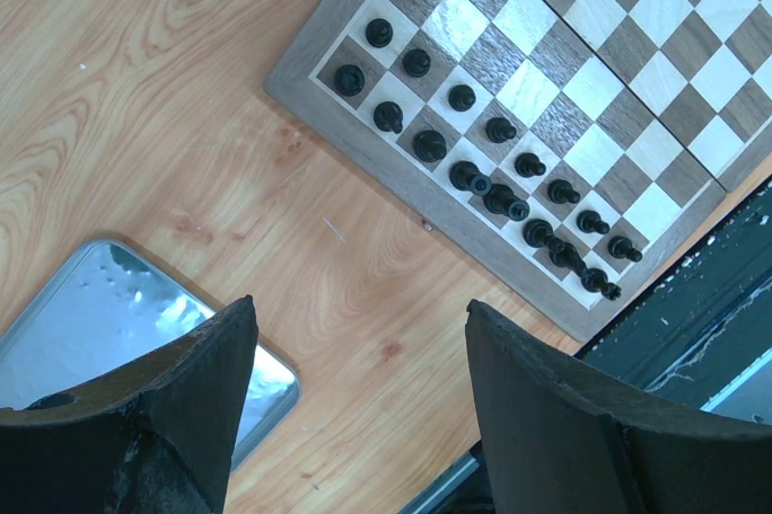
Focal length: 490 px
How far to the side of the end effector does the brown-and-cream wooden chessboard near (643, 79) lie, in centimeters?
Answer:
Right by 17.6 centimeters
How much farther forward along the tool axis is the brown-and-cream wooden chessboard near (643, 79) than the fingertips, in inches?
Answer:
7.8 inches
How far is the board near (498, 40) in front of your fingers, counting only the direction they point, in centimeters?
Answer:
20.1 centimeters
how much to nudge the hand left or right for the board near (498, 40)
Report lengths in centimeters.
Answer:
Right by 8.0 centimeters
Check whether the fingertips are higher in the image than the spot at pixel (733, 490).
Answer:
Yes
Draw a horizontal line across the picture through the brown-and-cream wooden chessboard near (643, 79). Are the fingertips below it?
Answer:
Yes
